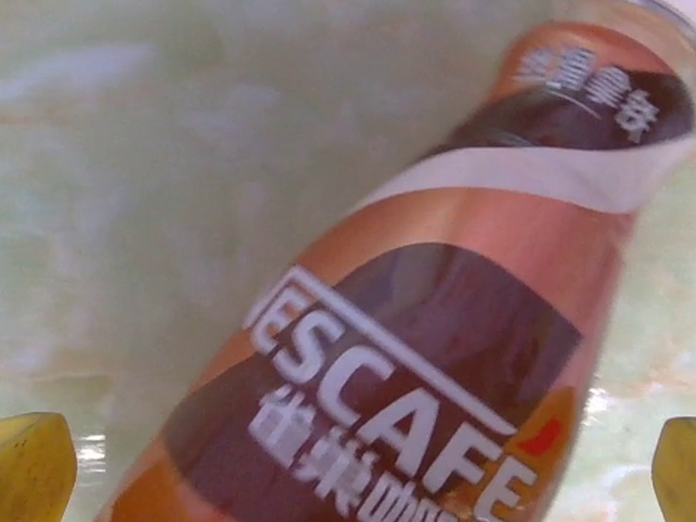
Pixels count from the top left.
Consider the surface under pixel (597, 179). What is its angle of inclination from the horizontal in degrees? 17
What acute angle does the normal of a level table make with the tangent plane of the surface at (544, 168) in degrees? 56
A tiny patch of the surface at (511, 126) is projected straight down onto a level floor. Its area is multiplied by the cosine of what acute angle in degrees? 61
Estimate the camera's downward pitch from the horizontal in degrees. 73
